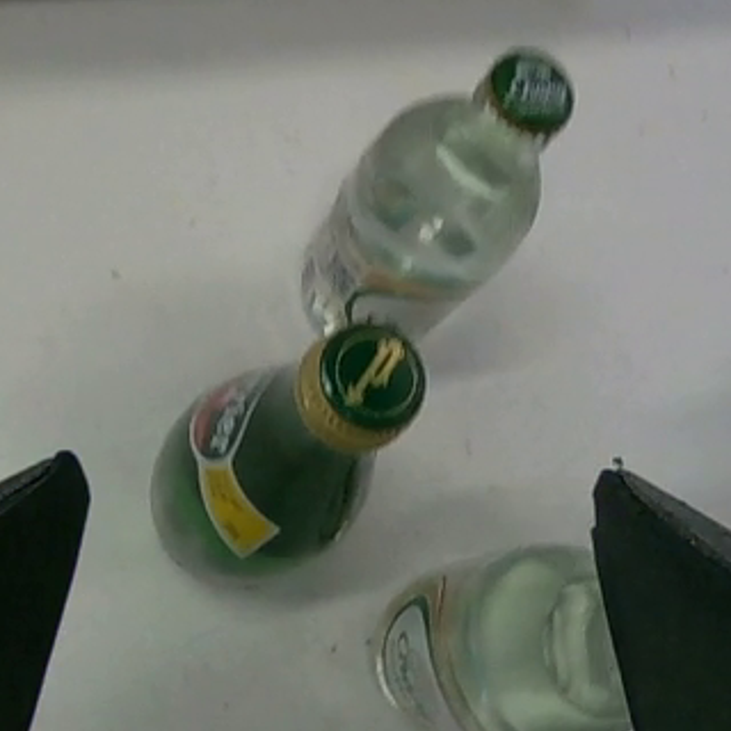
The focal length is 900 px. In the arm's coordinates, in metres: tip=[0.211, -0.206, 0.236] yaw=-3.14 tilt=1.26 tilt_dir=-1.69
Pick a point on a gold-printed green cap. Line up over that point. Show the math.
Gold-printed green cap: pixel (362, 380)
Going straight down, the gripper lands at: (155, 611)
Error right in the picture ≈ 0.016 m
Error up in the picture ≈ 0.032 m
Picture right, in the arm's axes = (cos(yaw), sin(yaw)) = (cos(-3.14), sin(-3.14)) = (-1.000, -0.002)
Picture up, in the arm's axes = (-sin(yaw), cos(yaw)) = (0.002, -1.000)
Move = error right · picture right + error up · picture up = 0.016 · (-1.000, -0.002) + 0.032 · (0.002, -1.000) = (-0.016, -0.032) m
New position = tip + move = (0.211, -0.206) + (-0.016, -0.032) = (0.195, -0.238) m
Length of the move = √((-0.016)² + (-0.032)²) = 0.036 m
Lined up to begin with (within 0.02 m)? 0.036 ≥ 0.02, so no
